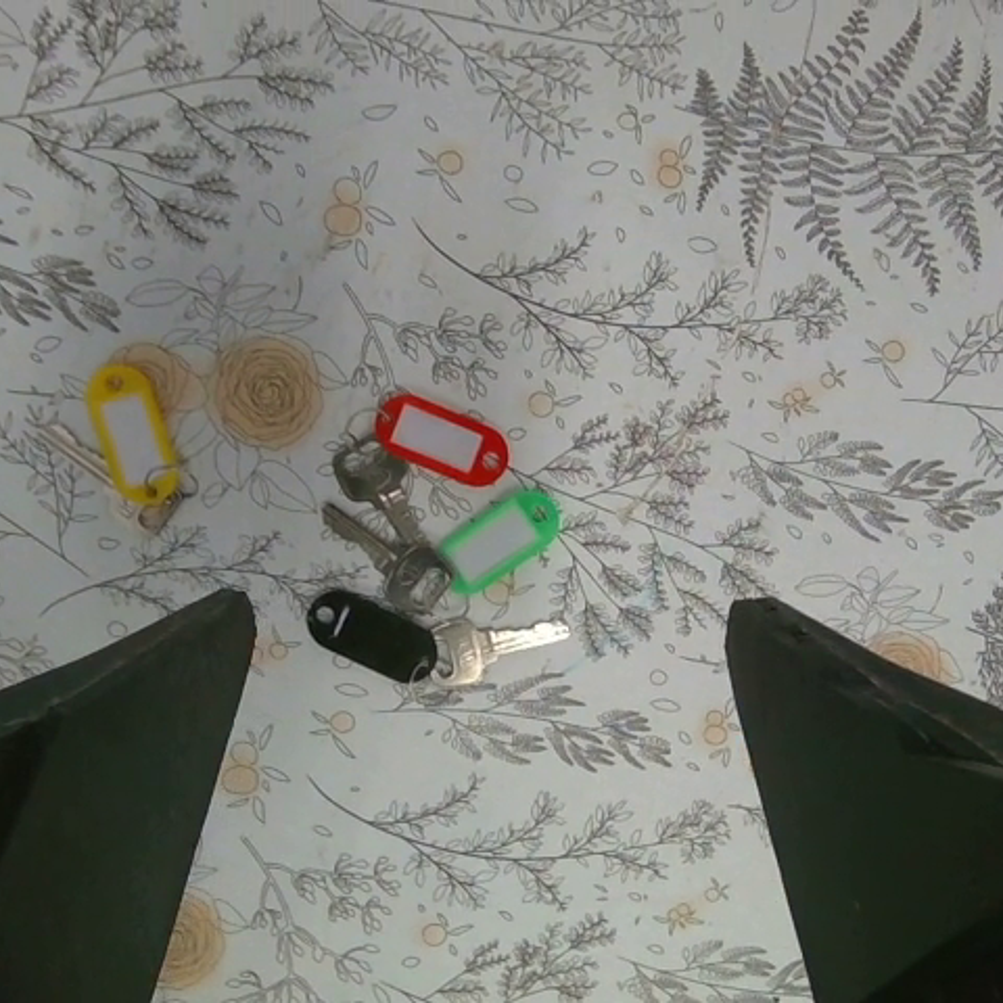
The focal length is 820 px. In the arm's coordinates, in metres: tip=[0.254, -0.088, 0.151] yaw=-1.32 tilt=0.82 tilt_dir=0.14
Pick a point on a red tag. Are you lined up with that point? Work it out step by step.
Red tag: at (444, 439)
Where the gripper would land if it went straight down: (448, 537)
Gap right in the picture: about -0.001 m
Gap up in the picture: about 0.034 m
Picture right, in the arm's axes = (cos(yaw), sin(yaw)) = (cos(-1.32), sin(-1.32)) = (0.248, -0.969)
Picture up, in the arm's axes = (-sin(yaw), cos(yaw)) = (0.969, 0.248)
Move = gap right * picture right + gap up * picture up = -0.001 * (0.248, -0.969) + 0.034 * (0.969, 0.248) = (0.033, 0.009) m
Target = tip + move = (0.254, -0.088) + (0.033, 0.009) = (0.287, -0.079) m
Length of the move = sqrt(0.033^2 + 0.009^2) = 0.034 m
Lined up (within 0.02 m)? 0.034 >= 0.02, so no
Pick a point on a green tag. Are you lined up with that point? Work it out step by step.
Green tag: at (502, 535)
Where the gripper would land if it went straight down: (448, 537)
Gap right in the picture: about 0.019 m
Gap up in the picture: about 0.000 m
Picture right, in the arm's axes = (cos(yaw), sin(yaw)) = (cos(-1.32), sin(-1.32)) = (0.248, -0.969)
Picture up, in the arm's axes = (-sin(yaw), cos(yaw)) = (0.969, 0.248)
Move = gap right * picture right + gap up * picture up = 0.019 * (0.248, -0.969) + 0.000 * (0.969, 0.248) = (0.005, -0.018) m
Target = tip + move = (0.254, -0.088) + (0.005, -0.018) = (0.259, -0.106) m
Length of the move = sqrt(0.005^2 + (-0.018)^2) = 0.019 m
Lined up (within 0.02 m)? 0.019 < 0.02, so yes
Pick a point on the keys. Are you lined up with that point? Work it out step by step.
Keys: at (421, 548)
Where the gripper would land if it went straight down: (448, 537)
Gap right in the picture: about -0.010 m
Gap up in the picture: about -0.004 m
Picture right, in the arm's axes = (cos(yaw), sin(yaw)) = (cos(-1.32), sin(-1.32)) = (0.248, -0.969)
Picture up, in the arm's axes = (-sin(yaw), cos(yaw)) = (0.969, 0.248)
Move = gap right * picture right + gap up * picture up = -0.010 * (0.248, -0.969) + (-0.004) * (0.969, 0.248) = (-0.006, 0.009) m
Target = tip + move = (0.254, -0.088) + (-0.006, 0.009) = (0.248, -0.079) m
Length of the move = sqrt((-0.006)^2 + 0.009^2) = 0.011 m
Lined up (within 0.02 m)? 0.011 < 0.02, so yes
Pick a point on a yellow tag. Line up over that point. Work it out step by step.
Yellow tag: at (132, 433)
Where the gripper would land if it went straight down: (448, 537)
Gap right in the picture: about -0.107 m
Gap up in the picture: about 0.037 m
Picture right, in the arm's axes = (cos(yaw), sin(yaw)) = (cos(-1.32), sin(-1.32)) = (0.248, -0.969)
Picture up, in the arm's axes = (-sin(yaw), cos(yaw)) = (0.969, 0.248)
Move = gap right * picture right + gap up * picture up = -0.107 * (0.248, -0.969) + 0.037 * (0.969, 0.248) = (0.009, 0.113) m
Target = tip + move = (0.254, -0.088) + (0.009, 0.113) = (0.263, 0.025) m
Length of the move = sqrt(0.009^2 + 0.113^2) = 0.113 m
Lined up to begin with (within 0.02 m)? 0.113 >= 0.02, so no
